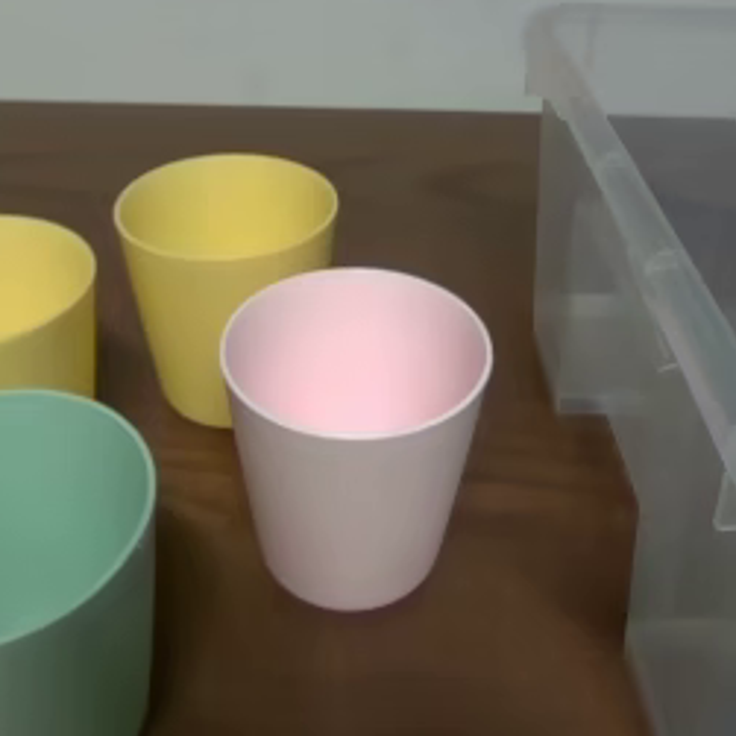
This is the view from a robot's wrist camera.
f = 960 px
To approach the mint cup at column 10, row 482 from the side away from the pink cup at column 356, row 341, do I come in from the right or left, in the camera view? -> left
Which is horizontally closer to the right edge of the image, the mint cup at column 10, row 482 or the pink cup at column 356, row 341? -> the pink cup
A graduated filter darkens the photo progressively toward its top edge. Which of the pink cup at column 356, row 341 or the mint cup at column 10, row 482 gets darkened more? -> the pink cup
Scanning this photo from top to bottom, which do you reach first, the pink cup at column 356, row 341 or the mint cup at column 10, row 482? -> the pink cup
